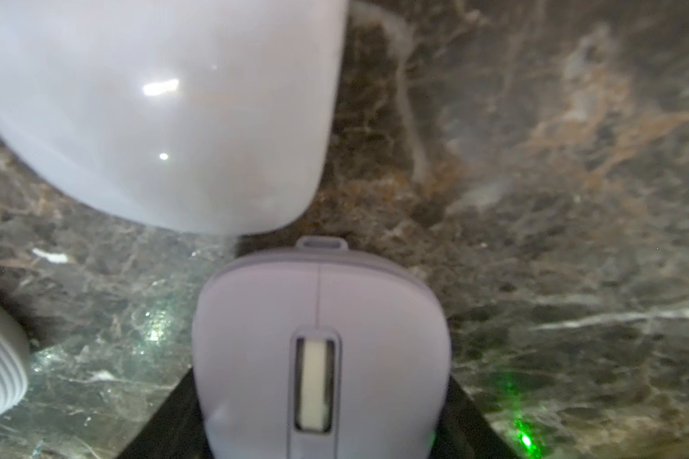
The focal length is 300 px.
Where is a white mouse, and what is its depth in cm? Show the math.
Pixel: (323, 335)
Opposite edges: (192, 348), (450, 348)
Span in pixels = 450 - 192 = 258 px
Physical span ~ 5.5 cm
Distance = focal length * physical span / span in pixels = 300 * 5.5 / 258 = 6.4 cm
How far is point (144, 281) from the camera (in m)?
0.091
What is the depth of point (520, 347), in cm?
9.1
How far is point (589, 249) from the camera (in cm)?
7.2
